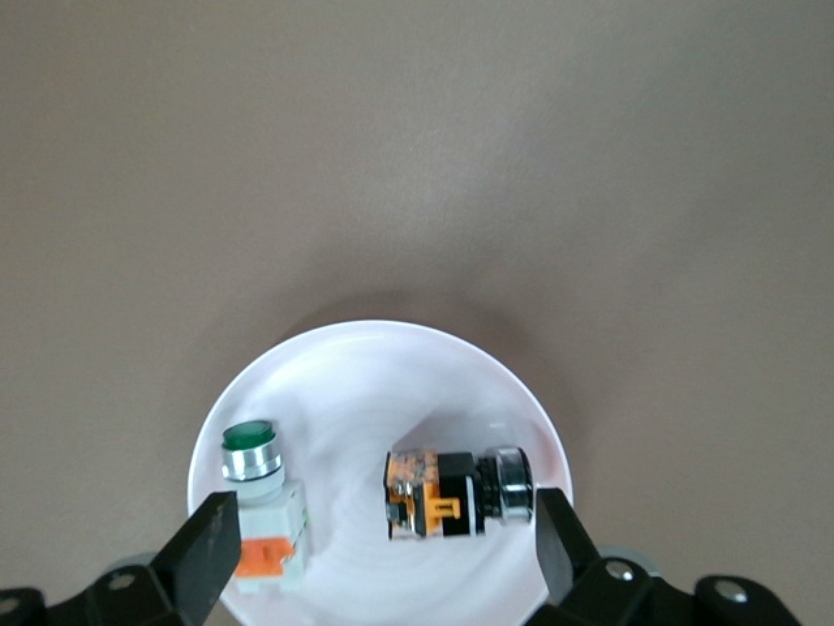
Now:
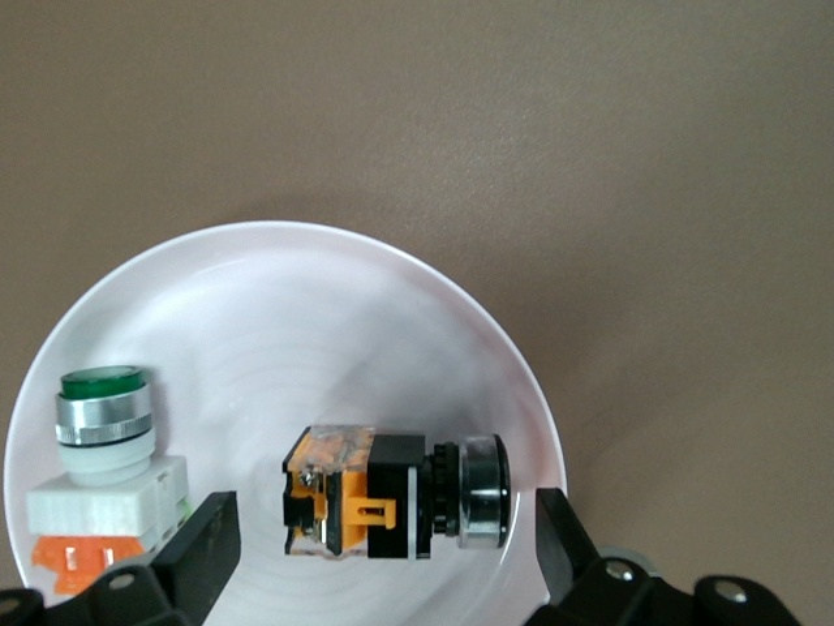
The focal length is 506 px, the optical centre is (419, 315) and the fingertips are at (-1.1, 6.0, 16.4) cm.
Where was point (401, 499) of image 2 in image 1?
[463, 498]
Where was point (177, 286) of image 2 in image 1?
[289, 364]
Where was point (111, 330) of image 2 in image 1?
[246, 398]
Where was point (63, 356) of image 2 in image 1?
[219, 419]
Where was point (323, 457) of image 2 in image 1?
[407, 474]
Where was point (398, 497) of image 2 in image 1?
[460, 497]
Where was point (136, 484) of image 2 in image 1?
[279, 502]
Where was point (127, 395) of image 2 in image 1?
[267, 445]
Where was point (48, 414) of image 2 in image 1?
[215, 457]
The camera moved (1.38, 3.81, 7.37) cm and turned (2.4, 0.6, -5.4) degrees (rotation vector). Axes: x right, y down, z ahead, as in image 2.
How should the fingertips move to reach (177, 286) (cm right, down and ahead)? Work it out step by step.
Same point in image 1: (289, 364)
Lens distortion: small
Without the rotation = (289, 364) rotated by (-2.4, -0.6, 5.4) degrees = (278, 373)
Disparity in x = 278 - 177 = 101 px
Pixels from centre = 278 - 419 = -141 px
Depth = (focal length × move right - pixels from centre × move ahead) / disparity = (506 × 1.38 - (-141) × 7.37) / 101 = (698.28 - (-1039.17)) / 101 = 1737.45 / 101 = 17.2 cm
Right of the camera = (x - centre x) × depth / focal length = (177 - 419) × 17.2 / 506 = -8.2 cm
Down from the camera = (y - centre y) × depth / focal length = (286 - 315) × 17.2 / 506 = -1.0 cm
From the fingertips = (right, down, depth) - fingertips = (-8.2, -1.0, 17.2) - (-1.1, 6.0, 16.4) = (-7.1, -7.0, 0.8) cm
If I closed now, would that point be between the fingertips? no
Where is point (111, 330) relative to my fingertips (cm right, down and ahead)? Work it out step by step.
Same point in image 1: (246, 398)
Lens distortion: small
Without the rotation = (246, 398) rotated by (-2.4, -0.6, 5.4) degrees = (231, 403)
Disparity in x = 231 - 111 = 120 px
Pixels from centre = 231 - 419 = -188 px
Depth = (focal length × move right - pixels from centre × move ahead) / disparity = (506 × 1.38 - (-188) × 7.37) / 120 = (698.28 - (-1385.56)) / 120 = 2083.84 / 120 = 17.4 cm
Right of the camera = (x - centre x) × depth / focal length = (111 - 419) × 17.4 / 506 = -10.6 cm
Down from the camera = (y - centre y) × depth / focal length = (330 - 315) × 17.4 / 506 = 0.5 cm
From the fingertips = (right, down, depth) - fingertips = (-10.6, 0.5, 17.4) - (-1.1, 6.0, 16.4) = (-9.5, -5.5, 1.0) cm
If I closed now, would that point be between the fingertips? no
